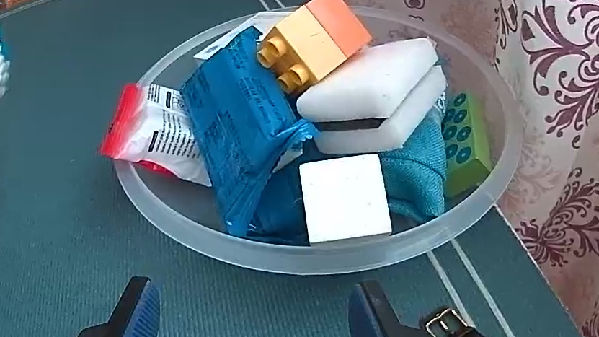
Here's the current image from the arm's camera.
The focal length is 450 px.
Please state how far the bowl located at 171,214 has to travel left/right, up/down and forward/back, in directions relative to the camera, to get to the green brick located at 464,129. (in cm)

right: 14.4, up: 4.0 and forward: 2.6

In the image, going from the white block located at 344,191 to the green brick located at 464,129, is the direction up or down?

up

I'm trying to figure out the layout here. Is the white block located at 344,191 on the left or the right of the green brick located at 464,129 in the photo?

left

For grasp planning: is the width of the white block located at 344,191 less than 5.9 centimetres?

Yes

